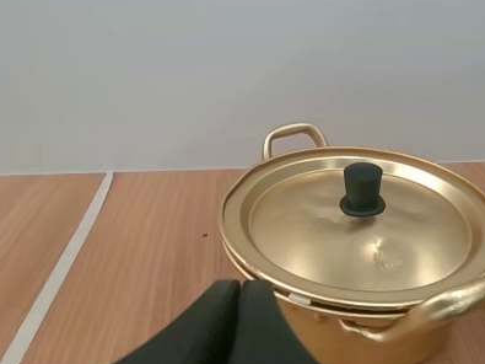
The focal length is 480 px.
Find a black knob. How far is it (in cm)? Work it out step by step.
Position in the image: (361, 189)
Opposite edges: (362, 162), (362, 217)
Span in the image = 217 - 162 = 55 px
Physical span ≈ 3.2 cm
Distance from the camera = focal length * physical span / span in the image = 480 * 3.2 / 55 = 27.9 cm
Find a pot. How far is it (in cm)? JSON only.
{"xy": [383, 319], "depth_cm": 21.7}
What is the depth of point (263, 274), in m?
0.238
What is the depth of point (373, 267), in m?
0.247
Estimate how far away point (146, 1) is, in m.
0.411
